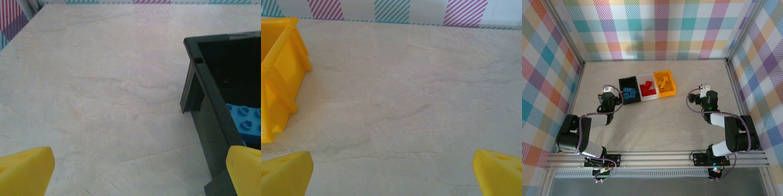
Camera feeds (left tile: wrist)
- Relative to the gripper, is the blue lego at (x=252, y=123) on the left?
- no
- If the gripper moves 20 centimeters in the direction it points, is it still short of the blue lego at (x=252, y=123), or not?
- no
